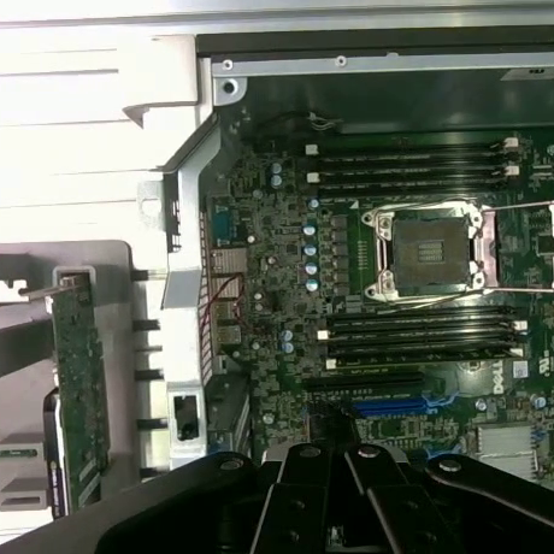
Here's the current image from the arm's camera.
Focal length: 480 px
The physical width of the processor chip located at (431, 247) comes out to 2.3 in.
